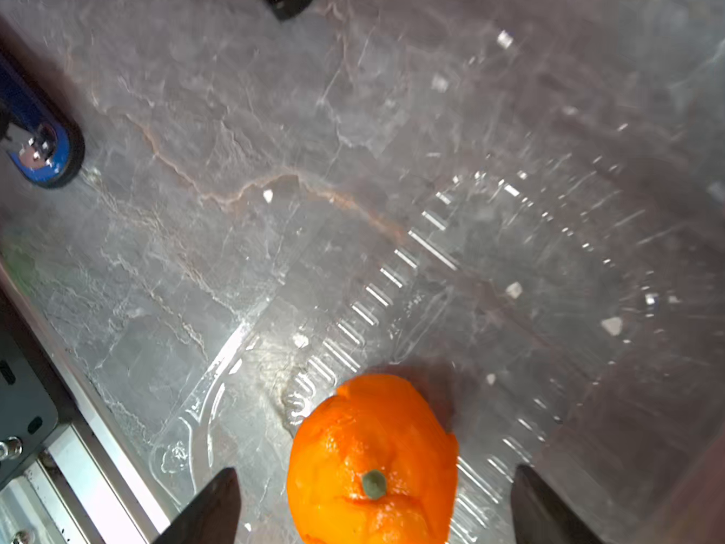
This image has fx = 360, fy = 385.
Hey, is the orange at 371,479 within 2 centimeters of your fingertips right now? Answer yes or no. no
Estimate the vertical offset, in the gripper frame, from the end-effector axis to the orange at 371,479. down 2.6 centimeters
